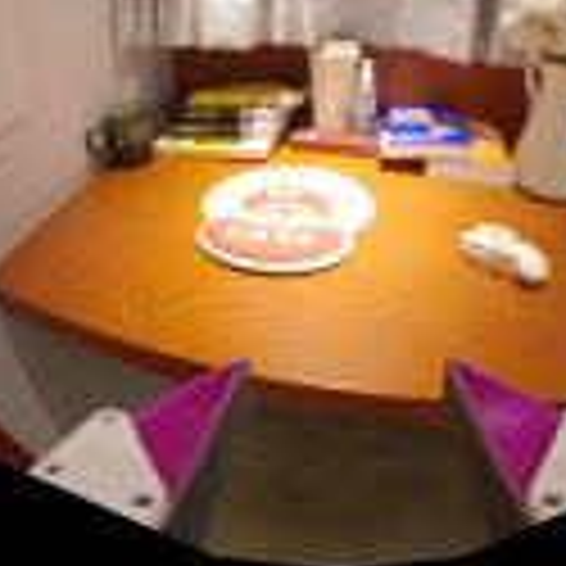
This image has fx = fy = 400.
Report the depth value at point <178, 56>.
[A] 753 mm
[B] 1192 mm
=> A
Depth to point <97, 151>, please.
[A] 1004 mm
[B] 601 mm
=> B
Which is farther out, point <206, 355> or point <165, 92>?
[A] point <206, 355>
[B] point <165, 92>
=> B
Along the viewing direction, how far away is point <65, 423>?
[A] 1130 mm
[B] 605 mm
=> B
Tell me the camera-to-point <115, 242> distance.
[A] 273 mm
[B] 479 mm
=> B
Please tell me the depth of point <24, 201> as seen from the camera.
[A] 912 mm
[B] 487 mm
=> B
